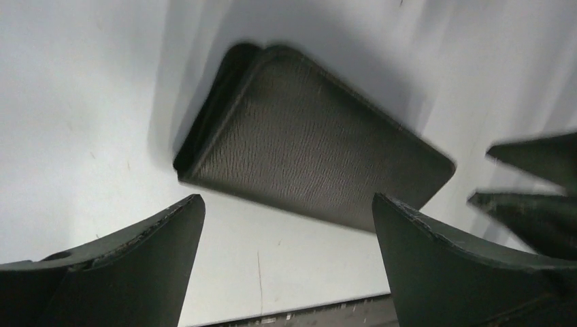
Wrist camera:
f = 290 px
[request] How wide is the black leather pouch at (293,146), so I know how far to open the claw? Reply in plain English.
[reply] 98 millimeters, roughly.
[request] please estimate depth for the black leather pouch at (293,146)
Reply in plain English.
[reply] The depth is 189 millimeters.
